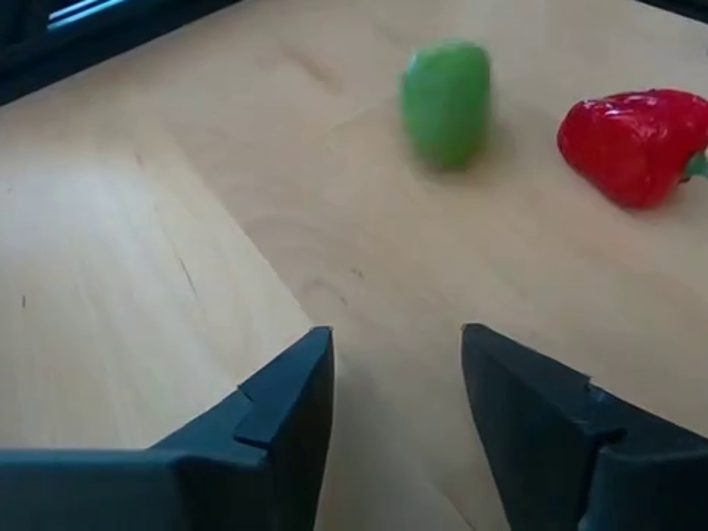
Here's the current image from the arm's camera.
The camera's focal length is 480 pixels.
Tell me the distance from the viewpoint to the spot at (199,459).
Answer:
3.7 cm
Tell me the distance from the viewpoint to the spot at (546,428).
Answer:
6.8 cm
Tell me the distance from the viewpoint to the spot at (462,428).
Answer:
10.3 cm
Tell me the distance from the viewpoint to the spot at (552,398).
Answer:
7.0 cm
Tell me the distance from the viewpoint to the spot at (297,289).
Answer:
13.0 cm
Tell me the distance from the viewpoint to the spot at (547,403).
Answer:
6.8 cm
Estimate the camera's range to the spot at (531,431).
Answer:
7.3 cm
